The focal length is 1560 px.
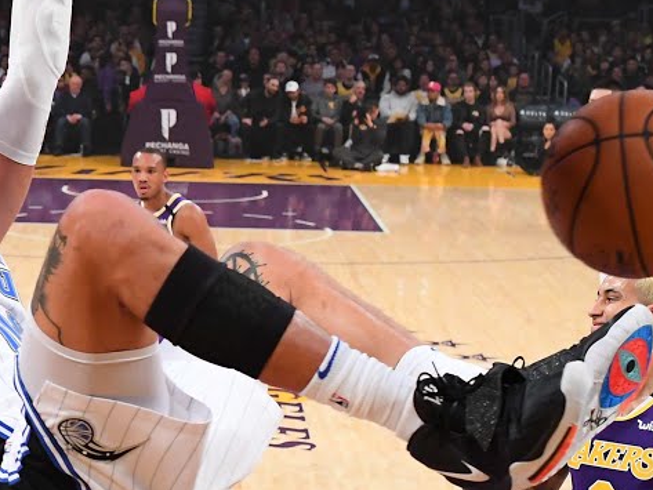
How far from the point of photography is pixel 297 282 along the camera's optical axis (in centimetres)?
341

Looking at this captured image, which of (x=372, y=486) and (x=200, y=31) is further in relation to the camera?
(x=200, y=31)

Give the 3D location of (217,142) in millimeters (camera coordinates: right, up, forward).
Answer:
(-1500, 1406, 21555)

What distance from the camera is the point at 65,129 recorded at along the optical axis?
21.0 metres

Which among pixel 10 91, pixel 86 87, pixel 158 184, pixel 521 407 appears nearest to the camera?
pixel 521 407

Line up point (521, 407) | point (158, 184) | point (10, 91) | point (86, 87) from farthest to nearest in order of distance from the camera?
point (86, 87) > point (158, 184) > point (10, 91) > point (521, 407)

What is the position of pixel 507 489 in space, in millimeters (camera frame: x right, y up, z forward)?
(361, -489, 3155)

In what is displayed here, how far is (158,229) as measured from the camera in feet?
10.0

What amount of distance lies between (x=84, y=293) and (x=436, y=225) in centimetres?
1287

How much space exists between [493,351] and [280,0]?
1485 centimetres

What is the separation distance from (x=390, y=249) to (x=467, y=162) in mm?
7689

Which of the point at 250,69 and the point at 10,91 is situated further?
the point at 250,69

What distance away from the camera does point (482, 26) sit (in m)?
24.4

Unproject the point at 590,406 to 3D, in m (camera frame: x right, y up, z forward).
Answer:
(0.51, -0.31, 3.05)

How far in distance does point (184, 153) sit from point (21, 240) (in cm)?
603

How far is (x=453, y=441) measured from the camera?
120 inches

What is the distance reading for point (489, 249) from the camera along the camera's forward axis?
575 inches

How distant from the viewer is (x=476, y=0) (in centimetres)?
2499

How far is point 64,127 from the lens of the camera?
20953 millimetres

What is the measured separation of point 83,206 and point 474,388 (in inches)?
33.4

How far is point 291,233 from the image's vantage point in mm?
14821

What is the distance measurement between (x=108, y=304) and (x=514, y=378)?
32.1 inches

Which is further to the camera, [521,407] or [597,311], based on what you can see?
[597,311]
